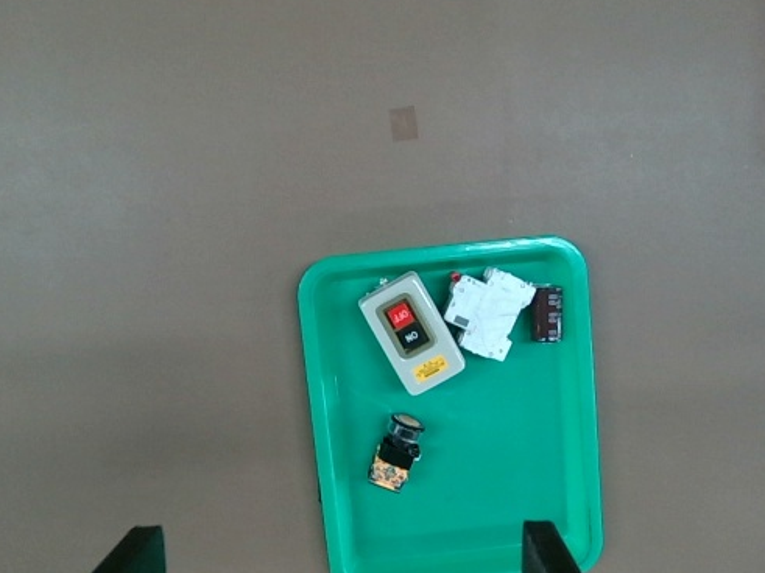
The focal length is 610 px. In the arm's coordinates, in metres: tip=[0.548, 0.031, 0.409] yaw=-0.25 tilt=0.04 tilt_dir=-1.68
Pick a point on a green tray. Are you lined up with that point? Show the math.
Green tray: at (510, 441)
Where the gripper would land: (370, 324)
Gap right in the picture: about 0.130 m
Gap up in the picture: about -0.126 m
Picture right, in the arm's axes = (cos(yaw), sin(yaw)) = (cos(-0.25), sin(-0.25)) = (0.969, -0.247)
Picture up, in the arm's axes = (-sin(yaw), cos(yaw)) = (0.247, 0.969)
Move = gap right * picture right + gap up * picture up = 0.130 * (0.969, -0.247) + (-0.126) * (0.247, 0.969) = (0.095, -0.154) m
Goal = tip + move = (0.548, 0.031) + (0.095, -0.154) = (0.643, -0.123) m
Length of the move = sqrt(0.095^2 + (-0.154)^2) = 0.181 m
Lined up (within 0.02 m)? 0.181 >= 0.02, so no
